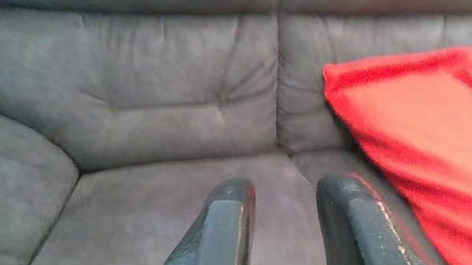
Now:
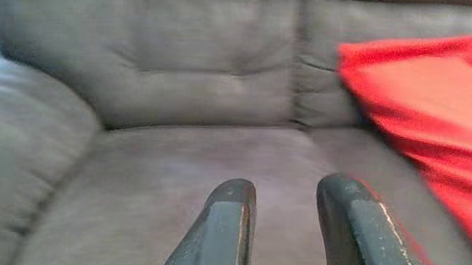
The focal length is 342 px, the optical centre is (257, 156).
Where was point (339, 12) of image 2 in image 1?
[320, 31]
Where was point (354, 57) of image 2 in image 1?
[338, 79]
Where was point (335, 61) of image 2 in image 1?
[319, 84]
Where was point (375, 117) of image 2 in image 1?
[363, 144]
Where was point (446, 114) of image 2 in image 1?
[434, 147]
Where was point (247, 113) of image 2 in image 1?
[230, 144]
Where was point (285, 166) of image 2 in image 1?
[269, 212]
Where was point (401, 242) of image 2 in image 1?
on the gripper
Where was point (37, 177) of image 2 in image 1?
[2, 256]
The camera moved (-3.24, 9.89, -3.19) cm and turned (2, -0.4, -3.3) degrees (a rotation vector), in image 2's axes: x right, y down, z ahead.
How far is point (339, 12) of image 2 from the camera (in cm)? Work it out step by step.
Same point in image 1: (320, 31)
Lens distortion: small
Without the rotation = (320, 31) rotated by (-2, 0.4, 3.3) degrees = (328, 48)
Shift in y = 48 - 12 = 36 px
Pixels from centre = 48 - 156 = -108 px
Depth = (focal length * move down - pixels from centre * move ahead) / shift = (342 * 9.89 - (-108) * (-3.19)) / 36 = (3382.38 - 344.52) / 36 = 3037.86 / 36 = 84.4 cm
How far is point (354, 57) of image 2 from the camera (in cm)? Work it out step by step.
Same point in image 1: (338, 79)
Lens distortion: small
Without the rotation = (338, 79) rotated by (-2, 0.4, 3.3) degrees = (344, 96)
Shift in y = 96 - 57 = 39 px
Pixels from centre = 96 - 156 = -60 px
Depth = (focal length * move down - pixels from centre * move ahead) / shift = (342 * 9.89 - (-60) * (-3.19)) / 39 = (3382.38 - 191.4) / 39 = 3190.98 / 39 = 81.8 cm
